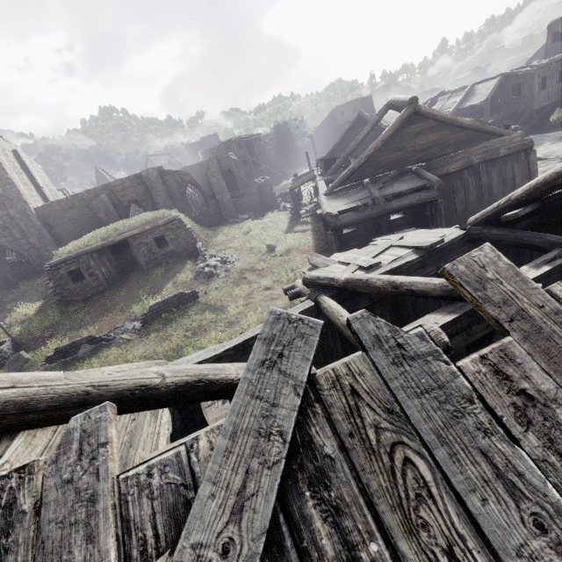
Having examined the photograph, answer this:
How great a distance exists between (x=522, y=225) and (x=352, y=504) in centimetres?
967

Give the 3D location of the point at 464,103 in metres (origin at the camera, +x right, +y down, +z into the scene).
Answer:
(16.90, -16.41, 25.94)

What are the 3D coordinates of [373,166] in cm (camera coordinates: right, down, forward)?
(440, -544, 1335)

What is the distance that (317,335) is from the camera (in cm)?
179

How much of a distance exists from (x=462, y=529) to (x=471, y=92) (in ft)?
115

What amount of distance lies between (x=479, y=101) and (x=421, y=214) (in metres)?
19.4

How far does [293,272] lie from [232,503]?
46.0ft

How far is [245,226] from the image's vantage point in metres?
24.8

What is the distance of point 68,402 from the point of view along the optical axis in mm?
2387

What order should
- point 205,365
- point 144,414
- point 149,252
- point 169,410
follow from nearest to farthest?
1. point 205,365
2. point 144,414
3. point 169,410
4. point 149,252

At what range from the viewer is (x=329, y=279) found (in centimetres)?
717

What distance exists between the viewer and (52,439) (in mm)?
3211

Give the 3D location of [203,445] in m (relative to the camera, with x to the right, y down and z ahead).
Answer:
(-0.43, 0.92, 1.56)

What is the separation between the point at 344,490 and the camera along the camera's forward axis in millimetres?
1381

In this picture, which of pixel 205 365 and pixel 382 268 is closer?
pixel 205 365

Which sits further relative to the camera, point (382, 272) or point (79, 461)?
point (382, 272)

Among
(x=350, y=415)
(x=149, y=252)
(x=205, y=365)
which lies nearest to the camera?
(x=350, y=415)

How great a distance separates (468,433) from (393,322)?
720 cm

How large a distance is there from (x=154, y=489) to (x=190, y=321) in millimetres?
13022

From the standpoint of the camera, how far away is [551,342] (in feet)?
5.25

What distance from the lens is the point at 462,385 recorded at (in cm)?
152

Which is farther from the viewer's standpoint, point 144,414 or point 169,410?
point 169,410

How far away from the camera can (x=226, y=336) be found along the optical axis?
1209 cm
